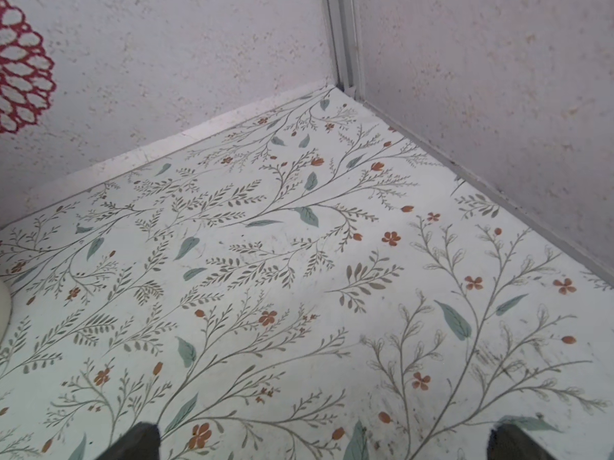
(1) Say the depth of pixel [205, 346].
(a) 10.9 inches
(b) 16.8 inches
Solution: (a) 10.9 inches
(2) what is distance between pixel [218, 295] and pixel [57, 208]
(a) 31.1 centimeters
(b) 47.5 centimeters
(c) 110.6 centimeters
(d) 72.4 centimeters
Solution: (a) 31.1 centimeters
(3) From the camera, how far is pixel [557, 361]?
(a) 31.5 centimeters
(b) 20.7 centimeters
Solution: (b) 20.7 centimeters
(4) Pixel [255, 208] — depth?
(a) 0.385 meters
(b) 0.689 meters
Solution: (a) 0.385 meters
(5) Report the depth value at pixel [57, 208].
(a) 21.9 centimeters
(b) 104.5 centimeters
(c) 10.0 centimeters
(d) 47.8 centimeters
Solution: (d) 47.8 centimeters
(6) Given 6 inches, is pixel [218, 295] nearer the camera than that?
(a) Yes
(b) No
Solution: (b) No
